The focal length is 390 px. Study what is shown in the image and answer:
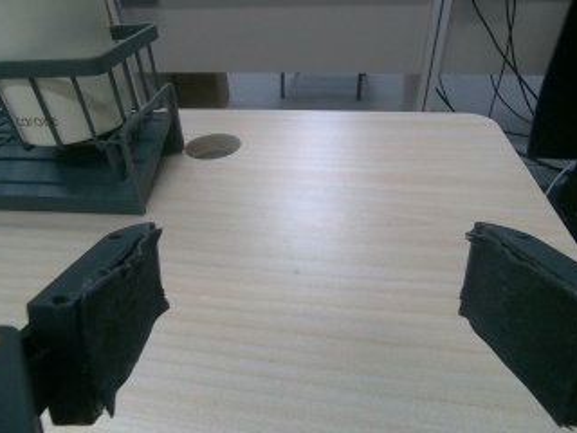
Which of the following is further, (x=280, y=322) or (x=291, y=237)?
(x=291, y=237)

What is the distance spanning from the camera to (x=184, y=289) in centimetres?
21.3

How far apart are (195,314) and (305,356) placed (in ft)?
0.20

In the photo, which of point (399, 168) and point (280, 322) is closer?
point (280, 322)

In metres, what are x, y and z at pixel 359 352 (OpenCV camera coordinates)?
(0.032, 0.062, 0.179)

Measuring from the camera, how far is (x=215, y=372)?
17.2 cm

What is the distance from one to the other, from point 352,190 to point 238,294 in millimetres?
122

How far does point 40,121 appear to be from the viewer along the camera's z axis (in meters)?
0.24

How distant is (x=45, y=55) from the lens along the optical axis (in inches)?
8.72

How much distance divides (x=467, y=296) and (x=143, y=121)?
10.52 inches

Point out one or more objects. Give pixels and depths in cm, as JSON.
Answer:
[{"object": "basket", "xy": [29, 172], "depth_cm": 28.2}]

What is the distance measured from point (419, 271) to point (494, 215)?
3.10 inches

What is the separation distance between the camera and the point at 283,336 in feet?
0.61

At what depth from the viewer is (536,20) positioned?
127.3cm

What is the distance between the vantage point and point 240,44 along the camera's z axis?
4.919 ft

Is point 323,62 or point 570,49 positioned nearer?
point 570,49

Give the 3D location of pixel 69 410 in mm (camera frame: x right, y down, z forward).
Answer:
(-37, 33, 65)

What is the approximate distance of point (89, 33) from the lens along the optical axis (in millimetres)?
232
